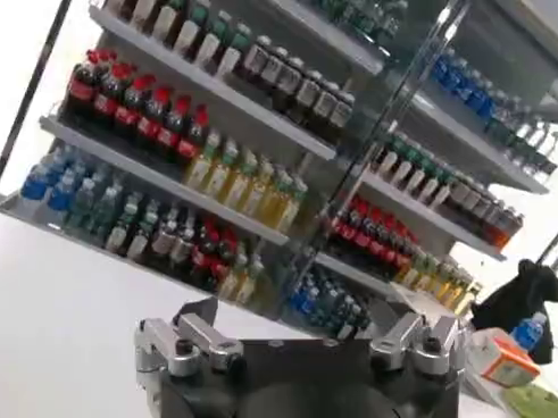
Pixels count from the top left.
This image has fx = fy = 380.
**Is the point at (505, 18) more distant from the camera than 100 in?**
no

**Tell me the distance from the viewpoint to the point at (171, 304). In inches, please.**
20.0 in

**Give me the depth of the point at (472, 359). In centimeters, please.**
103.9 cm

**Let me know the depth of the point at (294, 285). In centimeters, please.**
134.4 cm

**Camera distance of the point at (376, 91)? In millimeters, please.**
1330 mm

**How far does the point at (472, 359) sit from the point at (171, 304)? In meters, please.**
0.913 m

